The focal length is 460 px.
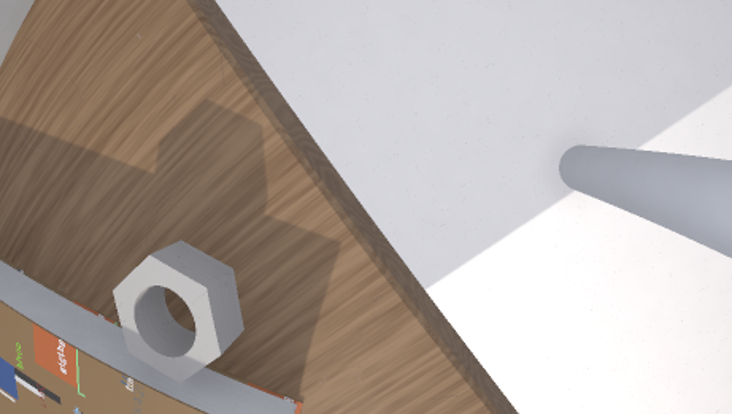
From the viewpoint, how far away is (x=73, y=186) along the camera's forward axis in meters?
0.16

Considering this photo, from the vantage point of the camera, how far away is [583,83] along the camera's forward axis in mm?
785

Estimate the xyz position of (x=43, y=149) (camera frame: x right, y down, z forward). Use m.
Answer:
(-0.134, -0.028, 0.157)

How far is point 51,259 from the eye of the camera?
16.4 centimetres

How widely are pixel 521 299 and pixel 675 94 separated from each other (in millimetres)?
538

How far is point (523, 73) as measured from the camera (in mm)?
802

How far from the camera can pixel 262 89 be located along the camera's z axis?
5.86 inches

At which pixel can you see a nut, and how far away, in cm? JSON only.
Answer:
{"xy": [157, 322], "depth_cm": 14.9}

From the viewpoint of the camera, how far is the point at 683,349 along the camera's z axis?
82.1 cm

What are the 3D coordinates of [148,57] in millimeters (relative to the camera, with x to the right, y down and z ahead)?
(-77, -54, 144)

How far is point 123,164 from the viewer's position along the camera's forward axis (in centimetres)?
15.2

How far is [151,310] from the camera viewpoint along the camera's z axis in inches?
5.81

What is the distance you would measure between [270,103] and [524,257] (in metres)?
0.80
